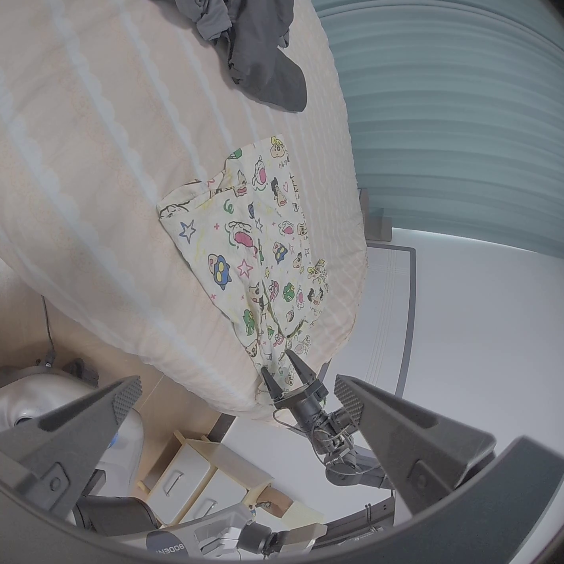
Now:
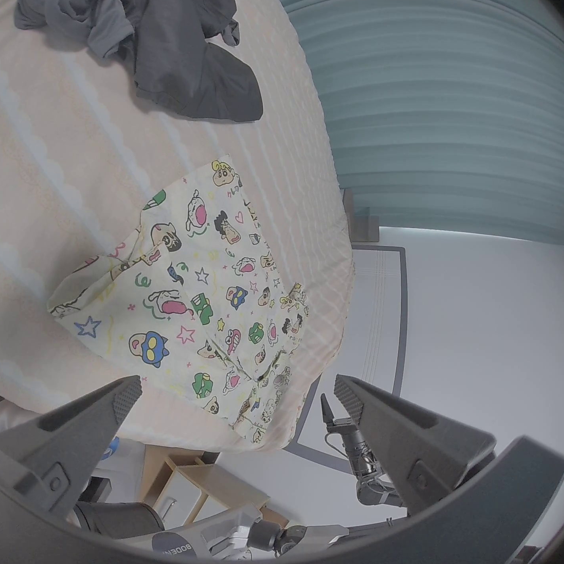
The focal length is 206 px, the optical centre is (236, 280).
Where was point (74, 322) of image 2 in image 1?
[180, 221]
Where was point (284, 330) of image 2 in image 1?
[309, 298]
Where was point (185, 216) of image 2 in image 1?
[253, 173]
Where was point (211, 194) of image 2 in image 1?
[269, 162]
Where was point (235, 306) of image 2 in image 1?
[278, 260]
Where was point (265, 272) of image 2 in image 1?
[300, 239]
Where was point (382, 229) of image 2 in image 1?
[394, 230]
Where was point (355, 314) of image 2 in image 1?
[365, 306]
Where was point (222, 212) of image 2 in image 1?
[275, 179]
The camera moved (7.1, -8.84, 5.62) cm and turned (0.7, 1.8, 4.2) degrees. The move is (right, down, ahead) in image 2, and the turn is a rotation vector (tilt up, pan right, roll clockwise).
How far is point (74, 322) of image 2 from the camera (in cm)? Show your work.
Same point in image 1: (180, 221)
Lens distortion: too large to triangulate
Estimated depth ≈ 14.9 cm
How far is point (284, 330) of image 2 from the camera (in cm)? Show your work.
Same point in image 1: (309, 298)
Lens distortion: small
With the camera's turn undone = (309, 298) rotated by (-0.7, -1.8, -4.2) degrees = (303, 295)
Disparity in y = 295 - 330 = -35 px
Pixels from centre = 295 - 280 = 15 px
Depth = (focal length * move down - pixels from centre * move ahead) / disparity = (206 * (-8.84) - 15 * 5.62) / (-35) = (-1821.04 - 84.3) / (-35) = -1905.34 / (-35) = 54.4 cm
